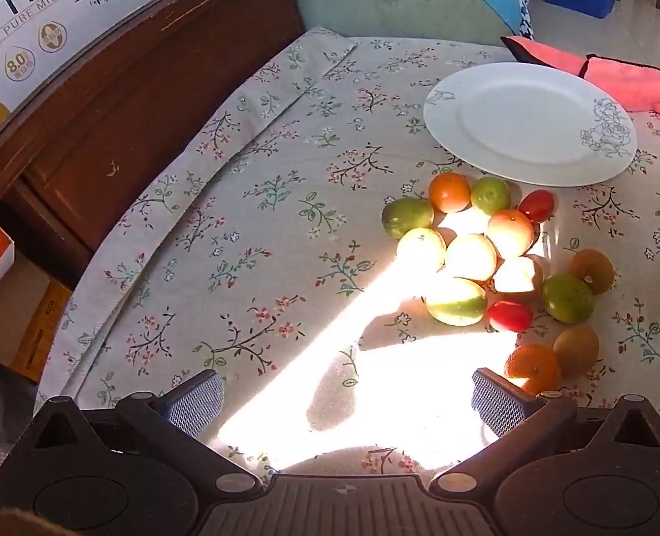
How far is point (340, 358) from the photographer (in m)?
0.225

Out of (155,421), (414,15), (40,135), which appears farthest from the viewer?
(414,15)

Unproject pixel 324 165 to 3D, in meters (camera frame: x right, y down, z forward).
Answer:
(-0.006, -0.091, 0.326)

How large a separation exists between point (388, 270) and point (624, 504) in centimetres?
21.4

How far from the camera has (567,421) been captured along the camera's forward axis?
74 millimetres

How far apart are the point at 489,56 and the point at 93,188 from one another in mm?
470

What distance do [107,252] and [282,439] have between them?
0.221 metres

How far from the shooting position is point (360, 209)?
11.31 inches

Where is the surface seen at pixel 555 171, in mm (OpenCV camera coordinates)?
(172, -76, 249)

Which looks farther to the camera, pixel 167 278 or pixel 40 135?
pixel 167 278

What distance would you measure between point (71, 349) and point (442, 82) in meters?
0.428

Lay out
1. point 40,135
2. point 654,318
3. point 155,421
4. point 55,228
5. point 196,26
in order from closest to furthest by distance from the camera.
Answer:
point 155,421
point 654,318
point 40,135
point 55,228
point 196,26

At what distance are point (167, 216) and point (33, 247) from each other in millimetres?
182

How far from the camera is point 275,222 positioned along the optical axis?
0.301 m

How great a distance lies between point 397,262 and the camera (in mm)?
252

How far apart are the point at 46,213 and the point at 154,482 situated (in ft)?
0.955

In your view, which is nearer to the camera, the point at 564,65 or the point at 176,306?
the point at 176,306

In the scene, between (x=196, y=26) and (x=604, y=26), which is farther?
(x=604, y=26)

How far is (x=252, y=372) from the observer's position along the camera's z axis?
23.3 cm

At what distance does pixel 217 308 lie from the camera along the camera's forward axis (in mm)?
266

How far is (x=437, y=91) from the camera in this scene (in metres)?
0.340

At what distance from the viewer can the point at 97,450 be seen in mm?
61

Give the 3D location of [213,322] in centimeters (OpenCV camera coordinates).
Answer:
(-8.3, 3.8, 26.0)
